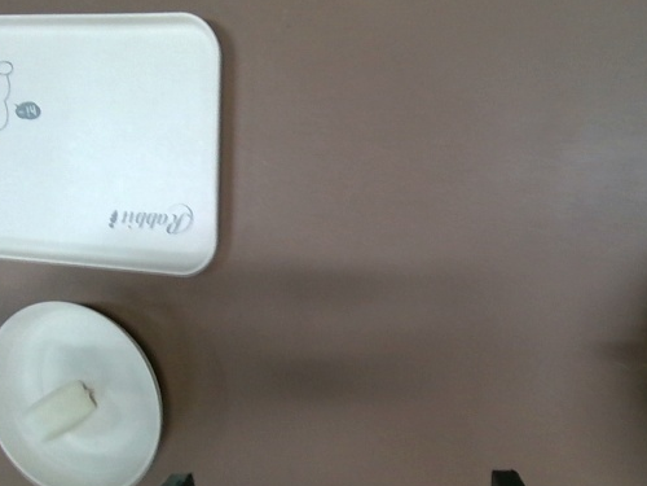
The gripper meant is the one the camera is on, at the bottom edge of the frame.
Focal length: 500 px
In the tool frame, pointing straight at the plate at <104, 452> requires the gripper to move down.
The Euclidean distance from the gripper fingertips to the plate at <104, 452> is 44.2cm.
